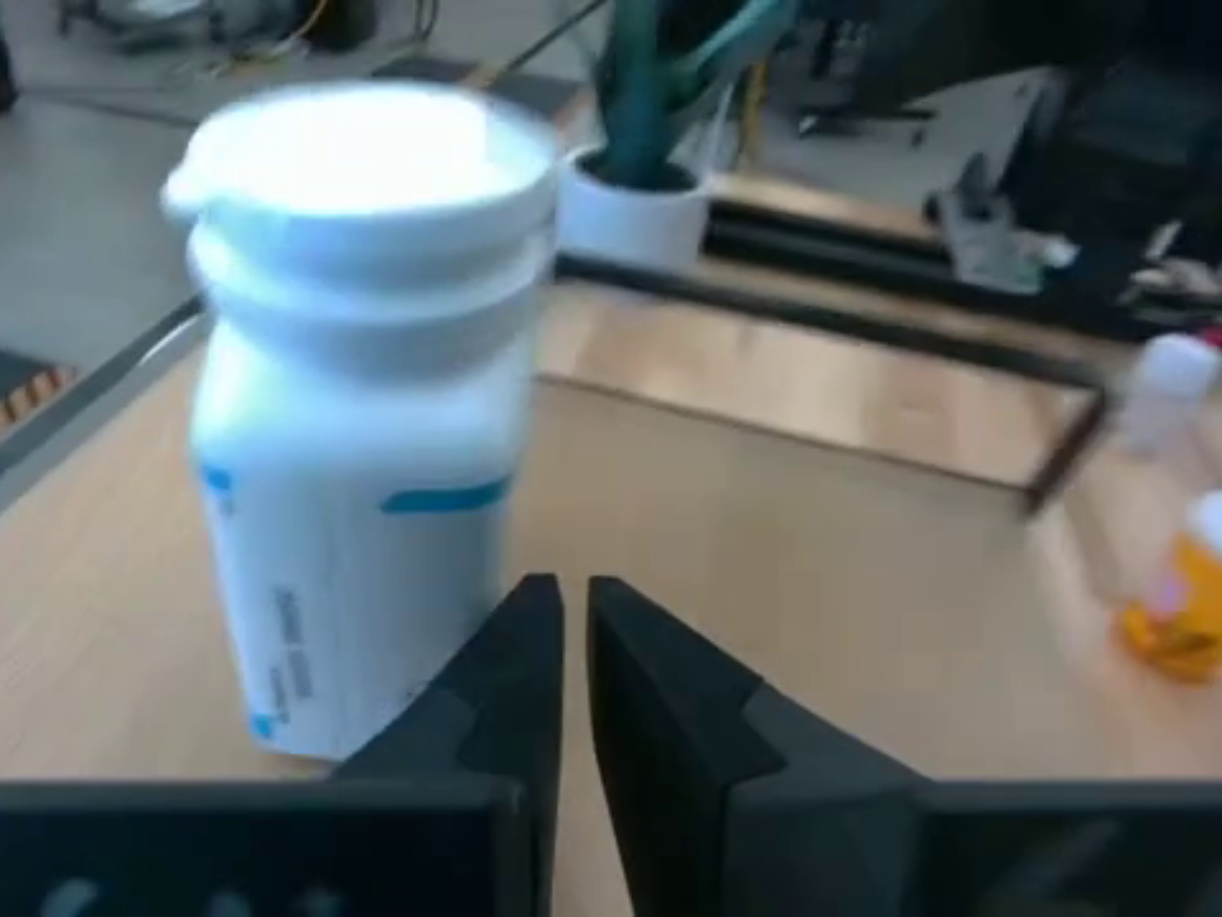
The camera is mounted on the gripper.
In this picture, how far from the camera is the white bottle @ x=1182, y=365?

424 mm.

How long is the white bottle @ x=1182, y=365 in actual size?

66 mm.

